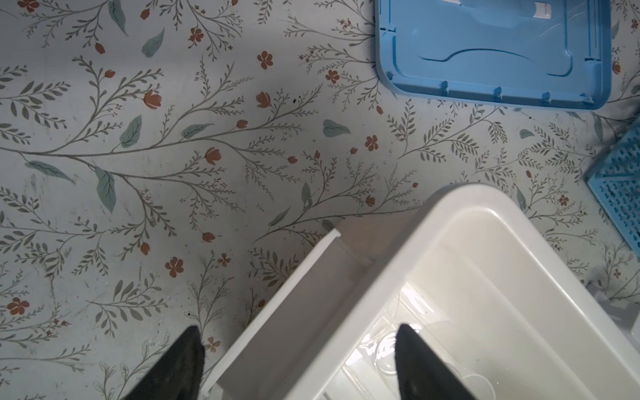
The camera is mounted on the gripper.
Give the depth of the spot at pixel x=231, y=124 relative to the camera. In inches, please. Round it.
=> 11in
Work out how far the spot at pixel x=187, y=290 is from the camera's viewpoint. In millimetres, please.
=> 268mm
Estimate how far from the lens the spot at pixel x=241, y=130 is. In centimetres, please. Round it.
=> 28cm
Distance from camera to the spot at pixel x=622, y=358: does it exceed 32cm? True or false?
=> false
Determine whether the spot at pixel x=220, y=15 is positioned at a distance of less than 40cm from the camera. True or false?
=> true
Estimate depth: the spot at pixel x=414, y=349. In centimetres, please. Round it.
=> 9cm
